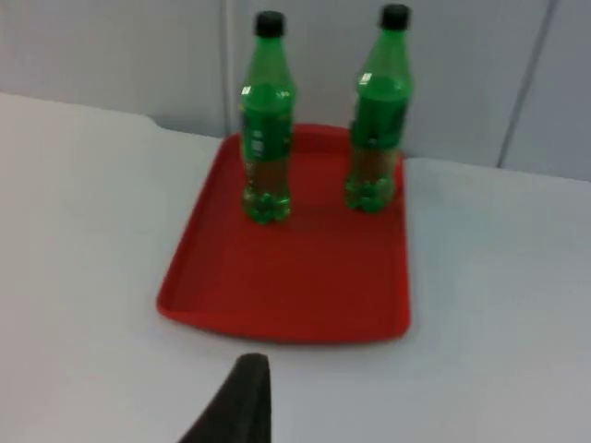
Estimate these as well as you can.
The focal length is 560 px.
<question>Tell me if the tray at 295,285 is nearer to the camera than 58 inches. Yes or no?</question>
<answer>yes</answer>
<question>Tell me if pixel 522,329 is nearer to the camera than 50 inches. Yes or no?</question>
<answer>yes</answer>
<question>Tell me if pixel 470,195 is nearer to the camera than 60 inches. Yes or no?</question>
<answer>yes</answer>
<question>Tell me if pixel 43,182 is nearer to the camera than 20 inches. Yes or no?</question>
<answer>no</answer>
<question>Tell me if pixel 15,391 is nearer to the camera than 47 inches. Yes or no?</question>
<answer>yes</answer>
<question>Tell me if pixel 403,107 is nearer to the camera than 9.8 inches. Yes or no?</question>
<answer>no</answer>
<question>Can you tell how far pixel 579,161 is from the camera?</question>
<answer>About 29.5 inches from the camera.</answer>
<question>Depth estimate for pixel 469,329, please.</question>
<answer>It's roughly 22.0 inches from the lens.</answer>
